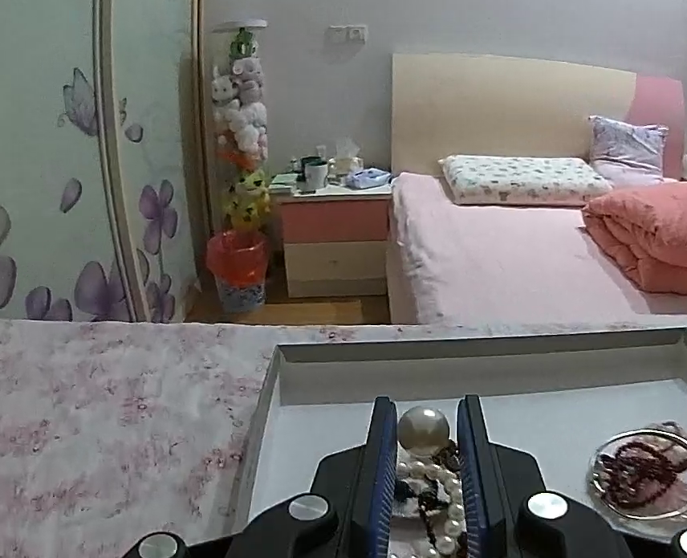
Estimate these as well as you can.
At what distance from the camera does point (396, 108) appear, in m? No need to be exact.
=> about 2.1 metres
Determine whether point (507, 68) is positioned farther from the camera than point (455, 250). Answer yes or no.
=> yes
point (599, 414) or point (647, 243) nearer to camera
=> point (599, 414)
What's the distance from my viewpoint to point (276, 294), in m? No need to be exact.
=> about 2.2 metres
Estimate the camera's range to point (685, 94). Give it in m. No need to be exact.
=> about 2.0 metres
